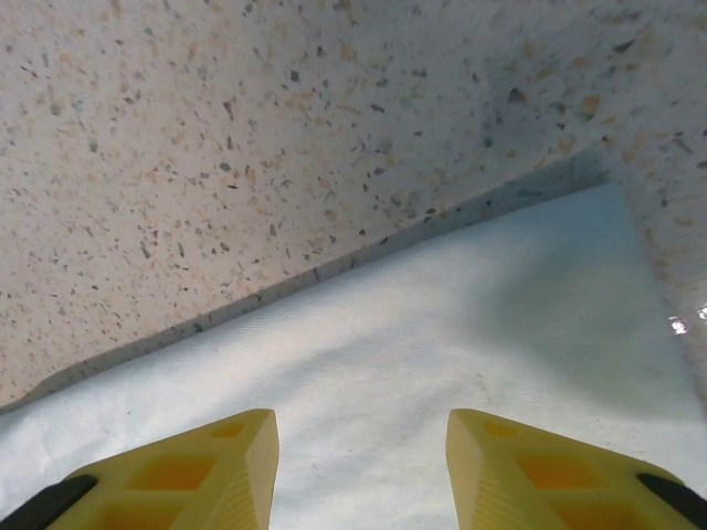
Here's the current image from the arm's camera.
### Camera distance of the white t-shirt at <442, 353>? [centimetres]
11.7 centimetres

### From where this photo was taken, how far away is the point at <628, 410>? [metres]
0.103 metres

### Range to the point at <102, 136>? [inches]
5.3 inches

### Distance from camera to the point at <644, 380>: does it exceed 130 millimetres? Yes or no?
no

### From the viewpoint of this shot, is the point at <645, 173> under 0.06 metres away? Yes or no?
no

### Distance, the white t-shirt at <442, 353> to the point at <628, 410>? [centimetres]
4.6 centimetres

